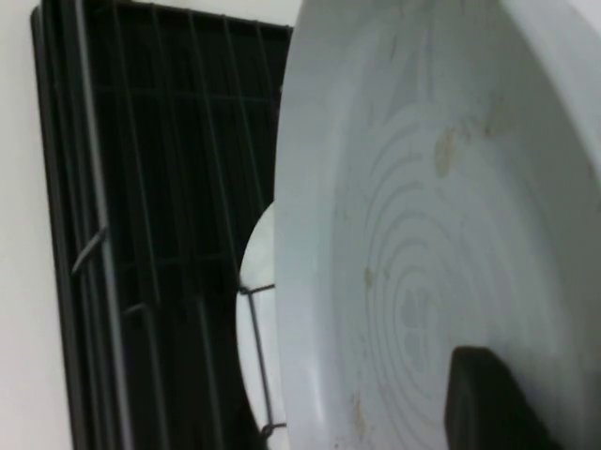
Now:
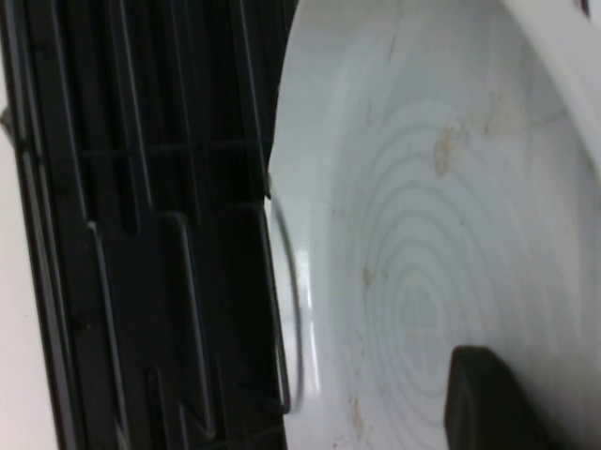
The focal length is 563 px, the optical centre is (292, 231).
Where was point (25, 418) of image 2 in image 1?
out of view
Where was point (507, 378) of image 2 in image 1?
on the gripper
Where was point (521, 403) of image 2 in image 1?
on the gripper
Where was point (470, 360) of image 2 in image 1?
on the gripper
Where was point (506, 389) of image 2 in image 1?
on the gripper
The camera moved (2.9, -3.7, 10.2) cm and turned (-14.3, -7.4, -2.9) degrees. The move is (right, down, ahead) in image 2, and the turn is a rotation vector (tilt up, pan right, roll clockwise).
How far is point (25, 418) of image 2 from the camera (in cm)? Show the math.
In image 1: out of view, so can't triangulate
Depth by eye: about 27.4 cm
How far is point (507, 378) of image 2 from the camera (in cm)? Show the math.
In image 1: it moves with the camera, so can't triangulate
Depth by eye: about 10.0 cm
